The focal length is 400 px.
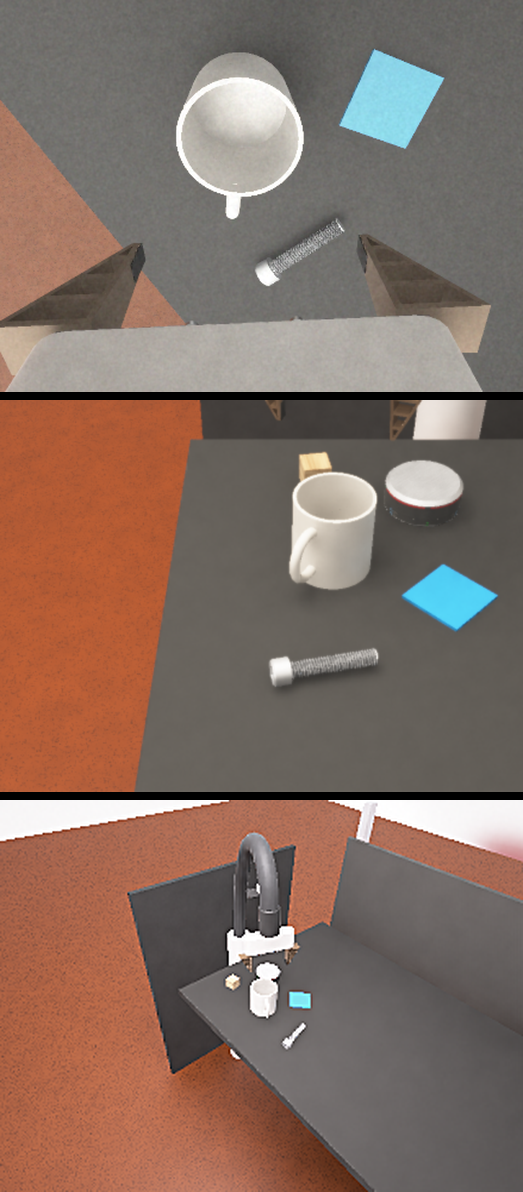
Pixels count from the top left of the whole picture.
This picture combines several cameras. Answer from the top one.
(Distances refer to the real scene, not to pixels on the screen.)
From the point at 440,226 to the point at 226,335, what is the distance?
347 mm

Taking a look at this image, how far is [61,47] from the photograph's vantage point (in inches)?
12.26

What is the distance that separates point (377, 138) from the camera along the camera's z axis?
1.173 feet

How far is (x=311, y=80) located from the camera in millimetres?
330

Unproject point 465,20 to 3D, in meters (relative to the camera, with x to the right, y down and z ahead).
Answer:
(0.163, -0.139, 0.311)

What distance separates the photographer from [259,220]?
0.394m

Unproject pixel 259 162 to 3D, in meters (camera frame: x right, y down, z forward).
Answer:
(-0.001, -0.026, 0.319)

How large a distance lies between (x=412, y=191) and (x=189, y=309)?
0.268 metres

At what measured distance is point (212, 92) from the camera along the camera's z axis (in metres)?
0.328

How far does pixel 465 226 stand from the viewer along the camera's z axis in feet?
1.344

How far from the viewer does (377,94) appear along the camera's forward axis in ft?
1.096

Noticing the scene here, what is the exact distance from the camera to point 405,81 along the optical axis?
0.330 m
